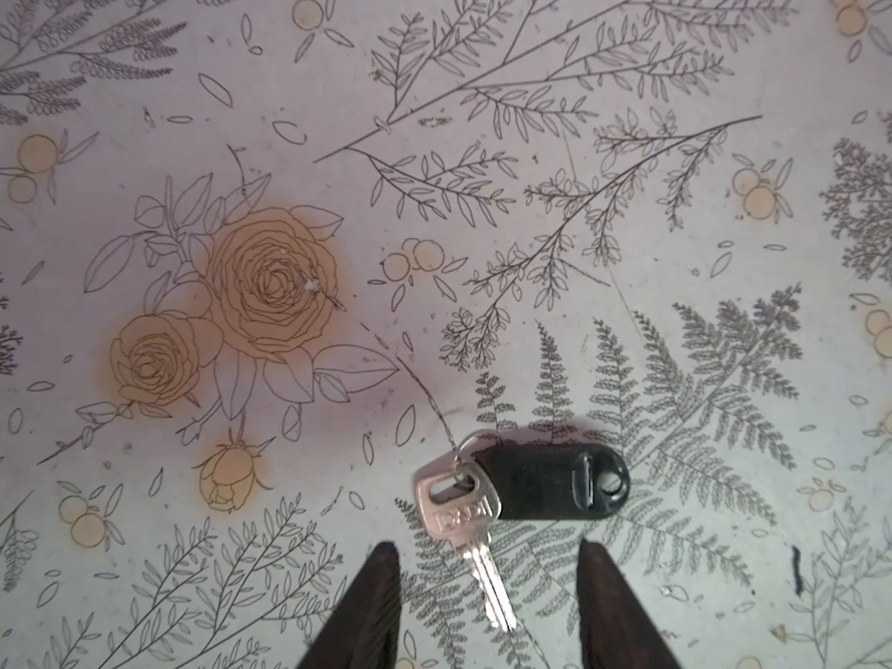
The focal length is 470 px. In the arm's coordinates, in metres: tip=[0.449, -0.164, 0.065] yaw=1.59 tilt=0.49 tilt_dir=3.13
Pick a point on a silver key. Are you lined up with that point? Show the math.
Silver key: pixel (458, 521)
Going straight down, the gripper lands at: (484, 482)
Error right in the picture: about -0.007 m
Error up in the picture: about -0.012 m
Picture right, in the arm's axes = (cos(yaw), sin(yaw)) = (cos(1.59), sin(1.59)) = (-0.019, 1.000)
Picture up, in the arm's axes = (-sin(yaw), cos(yaw)) = (-1.000, -0.019)
Move = error right * picture right + error up * picture up = -0.007 * (-0.019, 1.000) + (-0.012) * (-1.000, -0.019) = (0.012, -0.007) m
New position = tip + move = (0.449, -0.164) + (0.012, -0.007) = (0.461, -0.171) m
Distance to move = sqrt(0.012^2 + (-0.007)^2) = 0.014 m
Lined up (within 0.02 m)? 0.014 < 0.02, so yes
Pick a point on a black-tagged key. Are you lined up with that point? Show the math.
Black-tagged key: pixel (552, 480)
Going straight down, the gripper lands at: (484, 482)
Error right in the picture: about 0.021 m
Error up in the picture: about 0.002 m
Picture right, in the arm's axes = (cos(yaw), sin(yaw)) = (cos(1.59), sin(1.59)) = (-0.019, 1.000)
Picture up, in the arm's axes = (-sin(yaw), cos(yaw)) = (-1.000, -0.019)
Move = error right * picture right + error up * picture up = 0.021 * (-0.019, 1.000) + 0.002 * (-1.000, -0.019) = (-0.002, 0.021) m
New position = tip + move = (0.449, -0.164) + (-0.002, 0.021) = (0.447, -0.143) m
Distance to move = sqrt((-0.002)^2 + 0.021^2) = 0.021 m
Lined up (within 0.02 m)? 0.021 >= 0.02, so no
